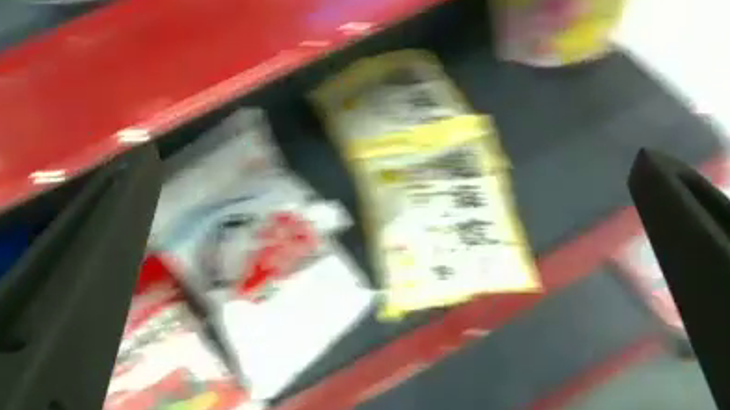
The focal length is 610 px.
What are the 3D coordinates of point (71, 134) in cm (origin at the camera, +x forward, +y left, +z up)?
(18.6, 9.0, 2.2)

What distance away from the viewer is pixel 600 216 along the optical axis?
1.907 feet

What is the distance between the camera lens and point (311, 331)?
1.764ft

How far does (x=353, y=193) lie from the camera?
0.611 meters

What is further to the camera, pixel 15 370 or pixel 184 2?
pixel 184 2

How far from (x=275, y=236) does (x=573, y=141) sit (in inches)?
12.30

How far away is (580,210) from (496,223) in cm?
9.1

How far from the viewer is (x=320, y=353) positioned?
21.16 inches

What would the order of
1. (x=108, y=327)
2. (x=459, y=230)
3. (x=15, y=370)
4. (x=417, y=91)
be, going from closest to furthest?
(x=15, y=370) → (x=108, y=327) → (x=459, y=230) → (x=417, y=91)

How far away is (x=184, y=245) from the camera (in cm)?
55.7

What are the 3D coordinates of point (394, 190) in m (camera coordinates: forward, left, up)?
(0.589, -0.029, 0.014)

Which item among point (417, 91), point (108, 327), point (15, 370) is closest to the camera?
point (15, 370)

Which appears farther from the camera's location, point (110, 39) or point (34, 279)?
point (110, 39)

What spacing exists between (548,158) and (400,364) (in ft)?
0.825

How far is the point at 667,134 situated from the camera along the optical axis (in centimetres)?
61.5

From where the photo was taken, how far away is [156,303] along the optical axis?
0.534 meters

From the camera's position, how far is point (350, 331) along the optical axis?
0.544 m

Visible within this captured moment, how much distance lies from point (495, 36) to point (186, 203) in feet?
1.264

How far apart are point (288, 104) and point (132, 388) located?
1.078 ft

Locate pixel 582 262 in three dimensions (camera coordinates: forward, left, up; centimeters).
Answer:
(59.3, -20.9, -5.6)

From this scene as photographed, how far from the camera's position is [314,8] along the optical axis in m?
0.197

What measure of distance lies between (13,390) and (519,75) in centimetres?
65.1

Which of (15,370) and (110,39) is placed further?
(110,39)
